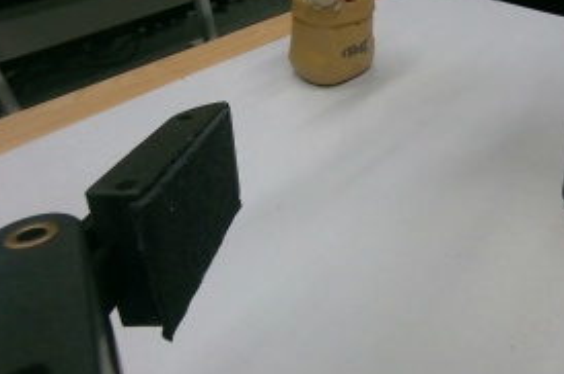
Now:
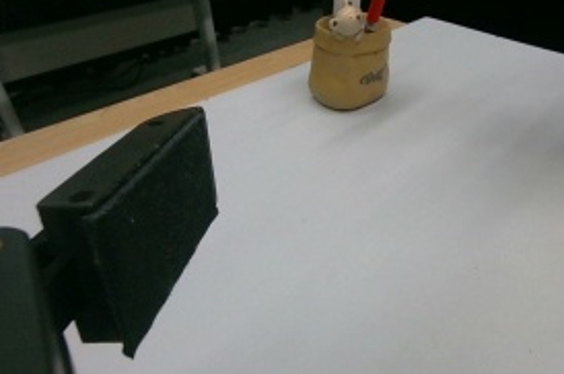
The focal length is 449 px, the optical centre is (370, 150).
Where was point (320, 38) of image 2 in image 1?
[297, 8]
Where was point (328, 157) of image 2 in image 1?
[308, 137]
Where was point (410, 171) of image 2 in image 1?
[394, 150]
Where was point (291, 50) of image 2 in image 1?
[275, 21]
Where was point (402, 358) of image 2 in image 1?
[376, 357]
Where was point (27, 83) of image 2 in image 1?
[23, 62]
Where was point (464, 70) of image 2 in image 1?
[457, 38]
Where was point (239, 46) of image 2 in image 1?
[238, 16]
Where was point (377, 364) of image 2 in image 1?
[349, 364]
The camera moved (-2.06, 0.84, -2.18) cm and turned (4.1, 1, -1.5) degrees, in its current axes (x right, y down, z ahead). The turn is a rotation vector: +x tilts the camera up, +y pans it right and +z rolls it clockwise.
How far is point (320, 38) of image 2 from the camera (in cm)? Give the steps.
In image 1: (297, 8)
Lens distortion: small
Corrected for the turn = (297, 8) rotated by (-4.1, -1, 1.5) degrees = (294, 40)
Parallax in x = 294 - 320 = -26 px
Pixels from centre = 294 - 370 = -76 px
Depth = (focal length * move right - pixels from centre * move ahead) / parallax = (449 * (-2.06) - (-76) * (-2.18)) / (-26) = (-924.94 - 165.68) / (-26) = -1090.62 / (-26) = 41.9 cm
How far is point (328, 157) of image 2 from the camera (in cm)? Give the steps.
In image 1: (308, 137)
Lens distortion: small
Corrected for the turn = (308, 137) rotated by (-4.1, -1, 1.5) degrees = (300, 167)
Parallax in x = 300 - 328 = -28 px
Pixels from centre = 300 - 370 = -70 px
Depth = (focal length * move right - pixels from centre * move ahead) / parallax = (449 * (-2.06) - (-70) * (-2.18)) / (-28) = (-924.94 - 152.6) / (-28) = -1077.54 / (-28) = 38.5 cm
